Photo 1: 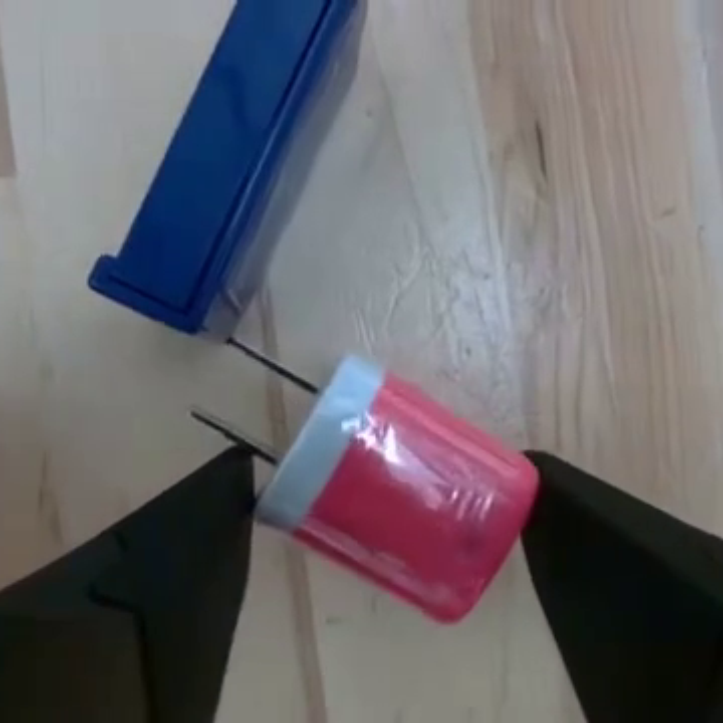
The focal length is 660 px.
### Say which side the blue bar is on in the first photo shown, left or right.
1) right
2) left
2

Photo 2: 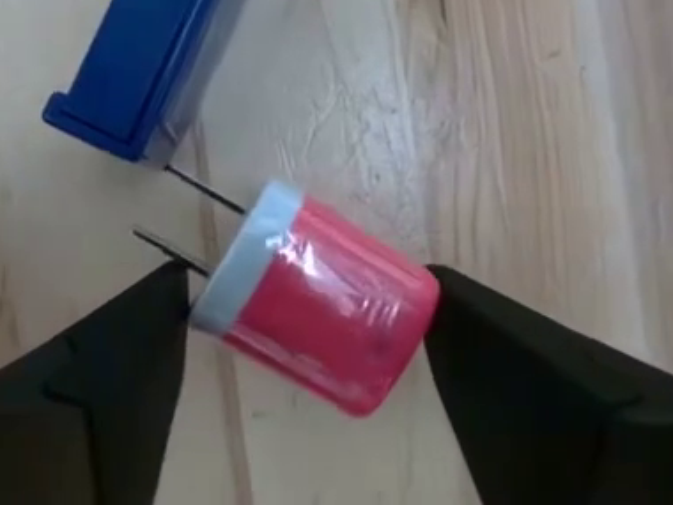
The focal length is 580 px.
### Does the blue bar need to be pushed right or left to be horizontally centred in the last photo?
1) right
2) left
1

